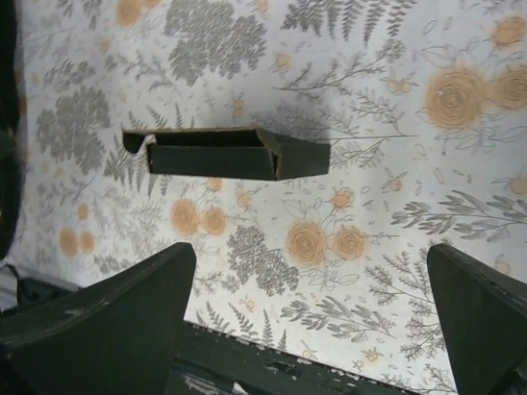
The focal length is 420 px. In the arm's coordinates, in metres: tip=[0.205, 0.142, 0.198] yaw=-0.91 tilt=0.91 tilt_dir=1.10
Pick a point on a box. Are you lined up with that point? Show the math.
Box: pixel (247, 153)
Spot straight below the gripper: (433, 207)
Offset right in the image ~ -0.111 m
Offset up in the image ~ 0.041 m
Image right, in the arm's axes = (cos(yaw), sin(yaw)) = (cos(-0.91), sin(-0.91)) = (0.614, -0.790)
Image up, in the arm's axes = (-sin(yaw), cos(yaw)) = (0.790, 0.614)
Move = offset right * image right + offset up * image up = -0.111 * (0.614, -0.790) + 0.041 * (0.790, 0.614) = (-0.036, 0.113) m
New position = tip + move = (0.205, 0.142) + (-0.036, 0.113) = (0.169, 0.255) m
Distance to move = sqrt((-0.036)**2 + 0.113**2) = 0.119 m
Lined up (within 0.02 m)? 0.119 >= 0.02, so no
